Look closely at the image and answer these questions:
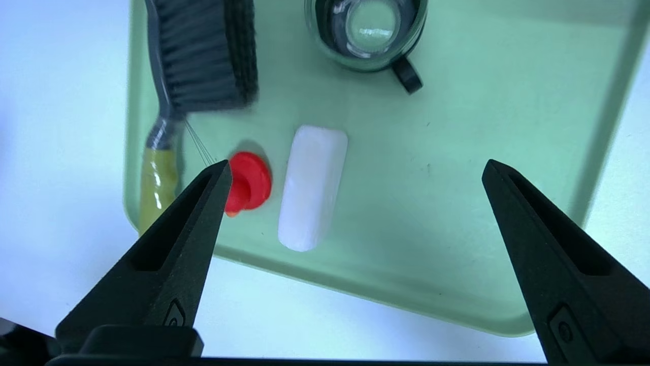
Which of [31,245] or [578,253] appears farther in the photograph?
[31,245]

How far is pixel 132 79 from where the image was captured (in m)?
0.312

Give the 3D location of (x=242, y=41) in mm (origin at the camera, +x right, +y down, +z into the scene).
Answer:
(-64, -109, 248)

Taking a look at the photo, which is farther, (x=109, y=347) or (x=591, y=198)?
(x=591, y=198)

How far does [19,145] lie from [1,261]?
5.35 inches

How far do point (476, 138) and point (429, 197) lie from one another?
0.056 metres

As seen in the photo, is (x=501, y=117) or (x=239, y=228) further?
(x=239, y=228)

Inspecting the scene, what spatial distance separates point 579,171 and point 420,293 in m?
0.147

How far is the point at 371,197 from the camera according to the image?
27.1 cm

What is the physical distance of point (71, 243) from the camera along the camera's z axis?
0.349 metres

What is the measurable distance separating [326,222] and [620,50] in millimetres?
232

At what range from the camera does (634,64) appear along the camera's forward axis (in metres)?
0.217

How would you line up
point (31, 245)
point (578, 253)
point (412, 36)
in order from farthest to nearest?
point (31, 245)
point (412, 36)
point (578, 253)

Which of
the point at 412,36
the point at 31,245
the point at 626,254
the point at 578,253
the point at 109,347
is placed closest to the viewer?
the point at 109,347

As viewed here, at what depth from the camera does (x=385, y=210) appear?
0.883 ft

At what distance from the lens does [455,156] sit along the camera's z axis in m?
0.252

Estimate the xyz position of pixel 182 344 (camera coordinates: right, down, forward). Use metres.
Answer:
(-0.027, 0.029, 0.061)

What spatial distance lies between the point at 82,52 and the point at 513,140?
403 millimetres

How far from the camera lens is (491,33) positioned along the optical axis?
0.236 m

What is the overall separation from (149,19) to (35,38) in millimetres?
198

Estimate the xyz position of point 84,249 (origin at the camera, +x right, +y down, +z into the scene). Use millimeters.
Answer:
(-257, 65, 346)

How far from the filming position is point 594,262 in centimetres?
8.2

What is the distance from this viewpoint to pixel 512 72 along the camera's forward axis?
0.236 metres
